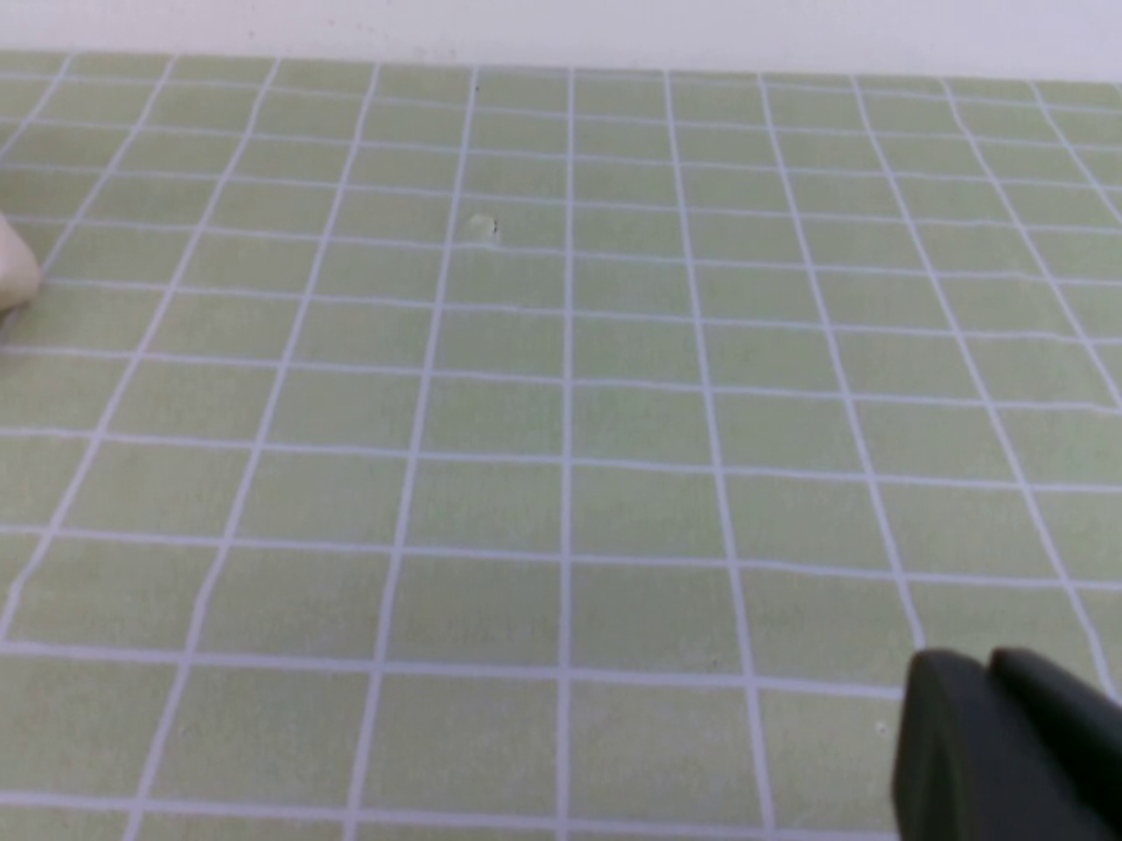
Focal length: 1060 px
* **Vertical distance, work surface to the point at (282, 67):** 0.0cm
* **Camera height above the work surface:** 25.6cm
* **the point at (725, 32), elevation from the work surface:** 2.1cm
